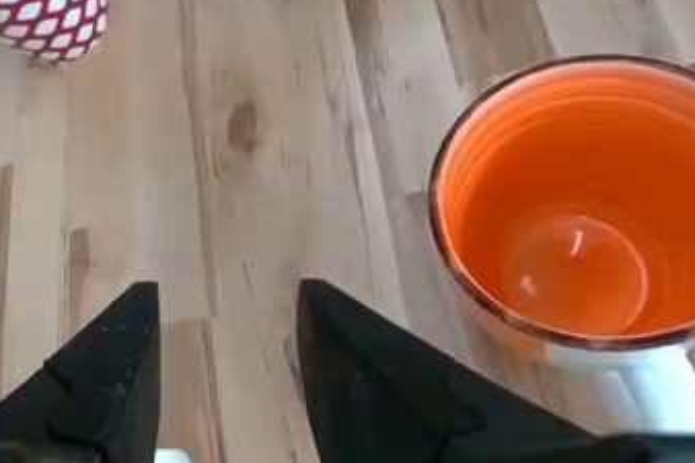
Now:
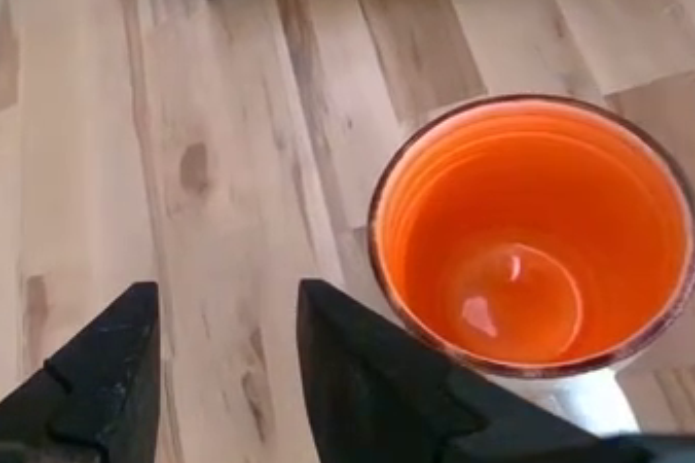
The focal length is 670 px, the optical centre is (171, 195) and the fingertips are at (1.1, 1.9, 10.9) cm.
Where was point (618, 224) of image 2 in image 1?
out of view
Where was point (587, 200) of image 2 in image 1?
[666, 170]
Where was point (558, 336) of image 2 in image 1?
[624, 310]
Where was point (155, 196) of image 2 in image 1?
[202, 154]
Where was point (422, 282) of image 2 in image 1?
[482, 248]
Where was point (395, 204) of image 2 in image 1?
[457, 167]
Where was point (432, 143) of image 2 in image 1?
[500, 105]
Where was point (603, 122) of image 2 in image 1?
[693, 86]
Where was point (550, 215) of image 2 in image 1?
[622, 185]
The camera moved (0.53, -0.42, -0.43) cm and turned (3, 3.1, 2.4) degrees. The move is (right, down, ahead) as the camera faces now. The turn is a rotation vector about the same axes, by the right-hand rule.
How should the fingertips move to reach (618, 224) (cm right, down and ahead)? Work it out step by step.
Match in image 1: out of view, so can't triangulate
Depth ≈ 21.1 cm
Right of the camera = (x − centre x) × depth / focal length = (618 − 171) × 21.1 / 670 = 14.1 cm
Down from the camera = (y − centre y) × depth / focal length = (224 − 195) × 21.1 / 670 = 0.9 cm
From the fingertips = (right, down, depth) − fingertips = (14.1, 0.9, 21.1) − (1.1, 1.9, 10.9) = (13.0, -1.0, 10.2) cm
Between the fingers? no
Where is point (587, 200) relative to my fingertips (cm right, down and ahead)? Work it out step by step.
Match in image 1: (666, 170)
Lens distortion: small
Corrected for the turn = (666, 170) rotated by (-3, -3.1, -2.4) degrees = (611, 186)
Disparity in x = 611 − 587 = 24 px
Pixels from centre = 611 − 171 = 440 px
Depth = (focal length × move right − pixels from centre × move ahead) / disparity = (670 × 0.53 − 440 × (-0.43)) / 24 = (355.1 − (-189.2)) / 24 = 544.3 / 24 = 22.7 cm
Right of the camera = (x − centre x) × depth / focal length = (587 − 171) × 22.7 / 670 = 14.1 cm
Down from the camera = (y − centre y) × depth / focal length = (200 − 195) × 22.7 / 670 = 0.2 cm
From the fingertips = (right, down, depth) − fingertips = (14.1, 0.2, 22.7) − (1.1, 1.9, 10.9) = (13.0, -1.7, 11.8) cm
Between the fingers? no
